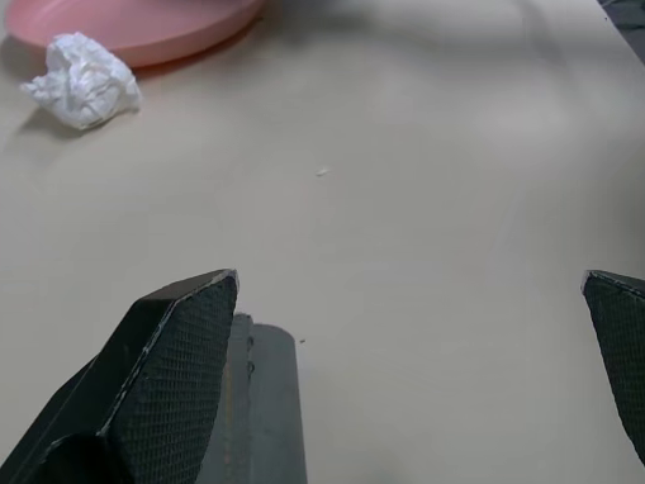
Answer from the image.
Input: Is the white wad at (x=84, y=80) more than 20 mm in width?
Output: yes
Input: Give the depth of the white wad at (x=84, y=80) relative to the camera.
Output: 28.5 cm from the camera.
